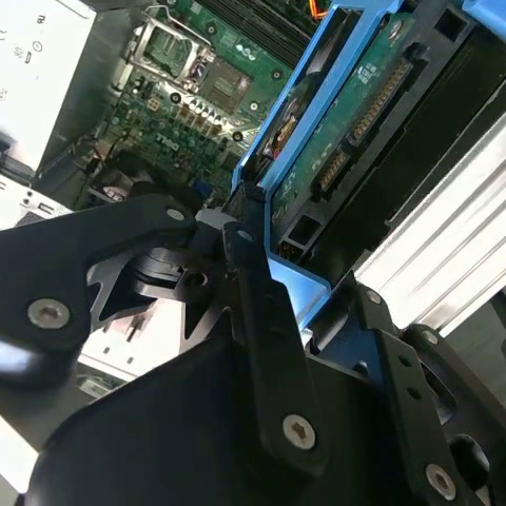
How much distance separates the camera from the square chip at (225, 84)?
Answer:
The square chip at (225, 84) sits about 419 mm away.
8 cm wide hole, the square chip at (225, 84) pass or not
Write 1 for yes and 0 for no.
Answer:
1
